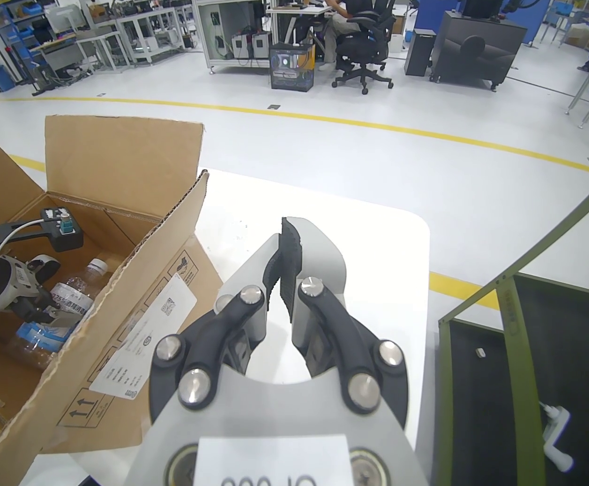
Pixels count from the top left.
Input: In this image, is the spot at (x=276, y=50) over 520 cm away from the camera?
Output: no
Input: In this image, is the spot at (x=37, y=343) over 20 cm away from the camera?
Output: yes
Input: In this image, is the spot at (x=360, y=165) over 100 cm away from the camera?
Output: yes
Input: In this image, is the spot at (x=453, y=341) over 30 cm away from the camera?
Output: yes
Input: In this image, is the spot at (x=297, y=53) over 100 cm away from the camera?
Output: yes
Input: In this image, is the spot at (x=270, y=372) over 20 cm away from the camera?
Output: yes
